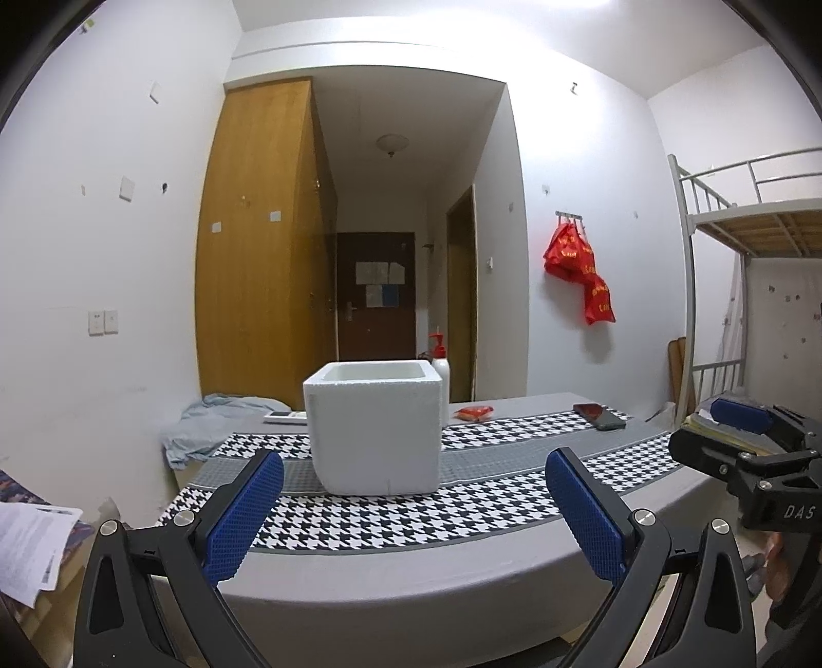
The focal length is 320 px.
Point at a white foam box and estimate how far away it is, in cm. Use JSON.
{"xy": [374, 427], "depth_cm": 38.7}
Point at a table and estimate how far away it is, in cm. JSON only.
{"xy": [411, 571], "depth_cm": 26.1}
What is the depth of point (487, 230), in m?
2.116
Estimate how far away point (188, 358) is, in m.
1.386
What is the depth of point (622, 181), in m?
1.630
